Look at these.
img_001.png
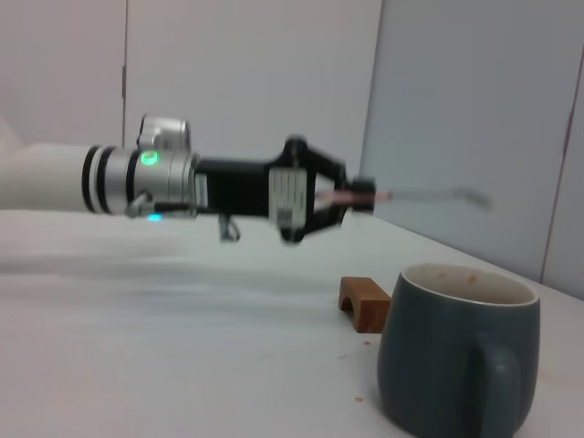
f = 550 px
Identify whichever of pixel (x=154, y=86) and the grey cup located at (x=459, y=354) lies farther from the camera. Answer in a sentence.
That's pixel (x=154, y=86).
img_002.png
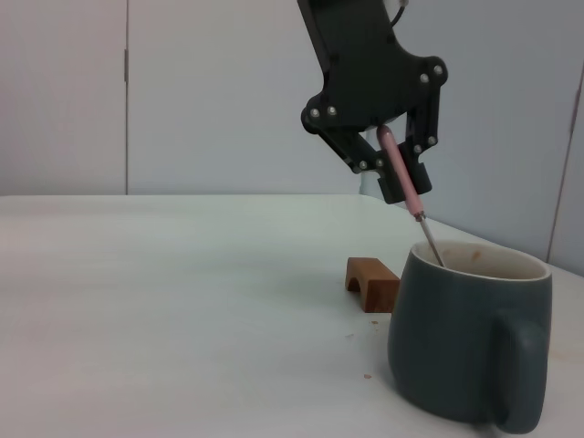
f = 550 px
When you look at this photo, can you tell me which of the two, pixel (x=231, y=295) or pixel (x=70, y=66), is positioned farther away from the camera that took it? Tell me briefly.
Looks like pixel (x=70, y=66).
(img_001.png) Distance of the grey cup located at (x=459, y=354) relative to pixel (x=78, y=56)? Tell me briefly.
approx 67.7 centimeters
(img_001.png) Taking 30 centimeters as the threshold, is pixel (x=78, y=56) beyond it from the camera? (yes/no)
Yes.
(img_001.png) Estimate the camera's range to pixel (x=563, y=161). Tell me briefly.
Approximately 63.7 centimeters.
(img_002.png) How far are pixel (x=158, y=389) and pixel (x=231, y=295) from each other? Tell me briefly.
15.5 centimeters
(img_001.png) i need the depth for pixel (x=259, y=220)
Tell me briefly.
84.9 centimeters.
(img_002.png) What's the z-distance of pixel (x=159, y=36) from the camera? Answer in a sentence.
It's roughly 79.5 centimeters from the lens.
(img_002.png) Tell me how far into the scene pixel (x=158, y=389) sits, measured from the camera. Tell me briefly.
Around 32.2 centimeters.
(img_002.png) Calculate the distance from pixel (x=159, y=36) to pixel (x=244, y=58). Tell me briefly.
roughly 12.8 centimeters
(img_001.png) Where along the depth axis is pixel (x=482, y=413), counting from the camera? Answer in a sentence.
That's 27.8 centimeters.
